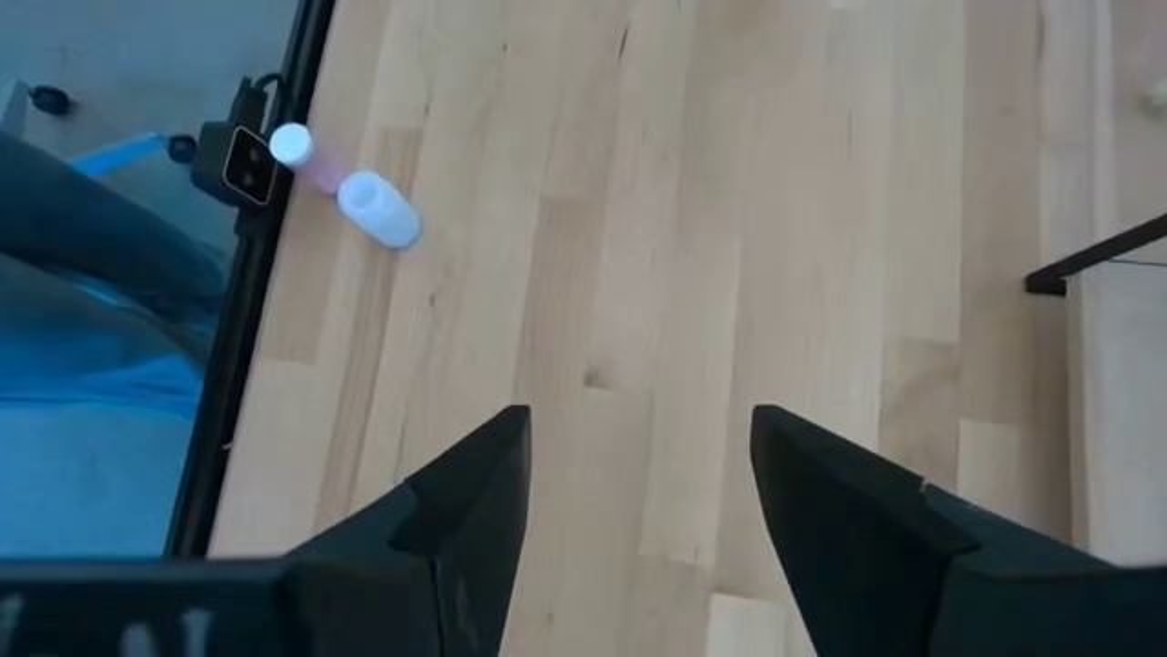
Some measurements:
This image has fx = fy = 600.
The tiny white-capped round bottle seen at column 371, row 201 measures 0.03 meters across.
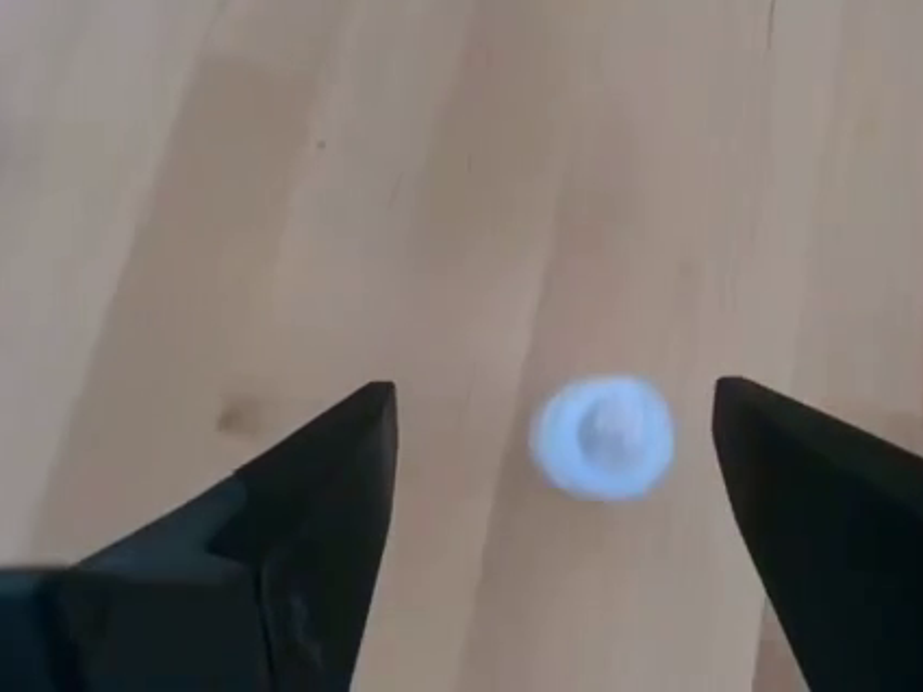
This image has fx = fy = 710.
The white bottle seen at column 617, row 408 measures 0.05 meters across.
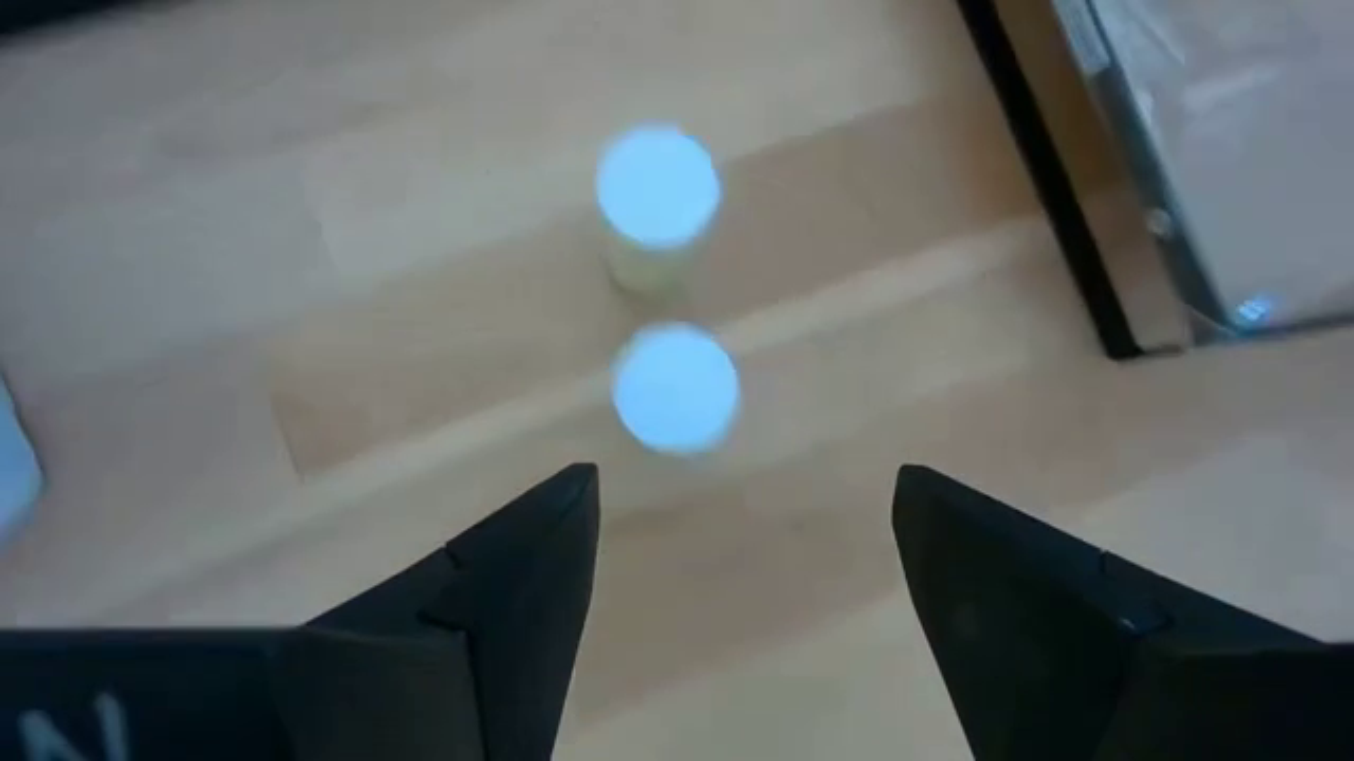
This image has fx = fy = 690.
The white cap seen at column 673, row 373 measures 0.03 meters across.
